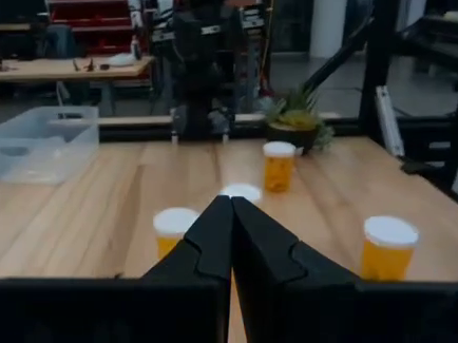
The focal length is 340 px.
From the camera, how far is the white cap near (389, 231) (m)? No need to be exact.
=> 0.32 m
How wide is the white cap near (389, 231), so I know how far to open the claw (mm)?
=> 46 mm
